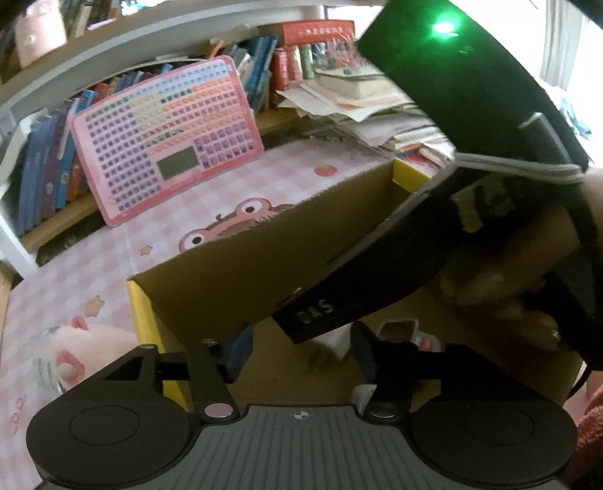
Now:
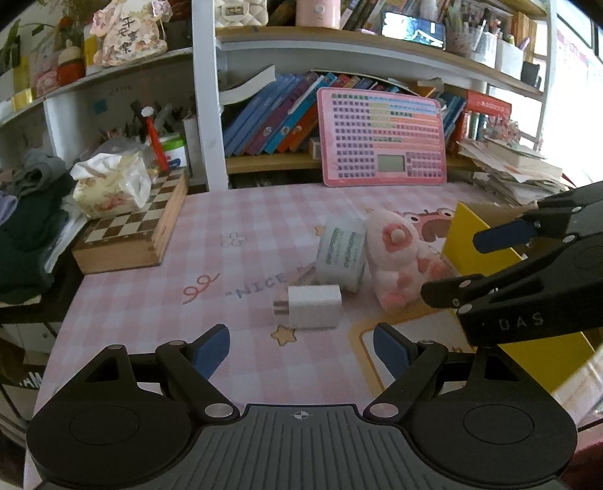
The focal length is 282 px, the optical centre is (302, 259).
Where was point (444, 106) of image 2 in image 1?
[245, 57]
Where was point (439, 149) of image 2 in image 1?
[242, 115]
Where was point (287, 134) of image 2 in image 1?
[69, 180]
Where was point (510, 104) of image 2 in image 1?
[351, 21]
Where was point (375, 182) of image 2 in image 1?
[164, 196]
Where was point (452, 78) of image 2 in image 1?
[268, 16]
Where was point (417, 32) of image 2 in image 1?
out of view
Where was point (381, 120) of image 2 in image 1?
[151, 116]
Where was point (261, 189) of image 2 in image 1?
[57, 259]
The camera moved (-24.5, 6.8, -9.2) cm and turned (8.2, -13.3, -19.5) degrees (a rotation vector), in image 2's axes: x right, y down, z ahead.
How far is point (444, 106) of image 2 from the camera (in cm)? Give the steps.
Same point in image 1: (245, 57)
Lens distortion: too large to triangulate
Estimated depth ≈ 59.1 cm
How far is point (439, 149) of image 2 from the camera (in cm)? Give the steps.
Same point in image 1: (242, 115)
Lens distortion: too large to triangulate
Estimated depth ≈ 58.1 cm
